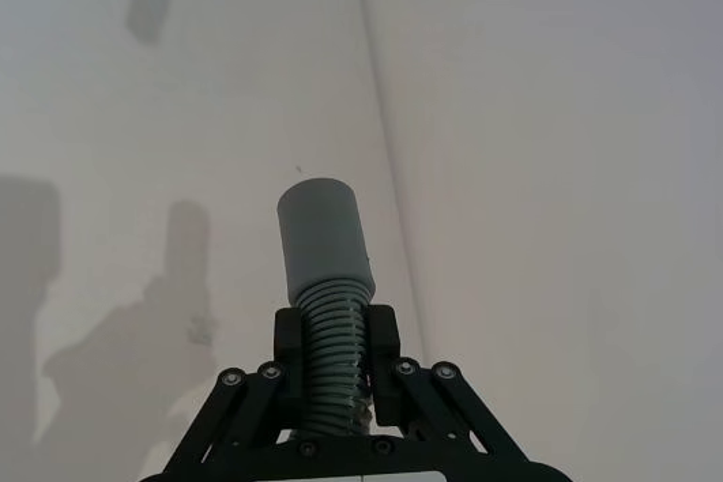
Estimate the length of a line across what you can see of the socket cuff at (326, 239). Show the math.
Real size ≈ 2.6 cm
Opposite edges: (283, 246), (362, 235)
Apparent size = √((362 - 283)² + (246 - 235)²) = 80 px
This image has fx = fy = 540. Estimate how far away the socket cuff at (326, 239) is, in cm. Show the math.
Distance from the camera = focal length × real size / apparent size = 540 × 2.6 / 80 = 17.6 cm
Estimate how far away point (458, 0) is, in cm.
54.5
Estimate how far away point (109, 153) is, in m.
0.287
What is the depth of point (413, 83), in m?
0.566
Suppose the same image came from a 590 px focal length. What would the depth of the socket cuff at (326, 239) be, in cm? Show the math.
Distance from the camera = focal length × real size / apparent size = 590 × 2.6 / 80 = 19.2 cm
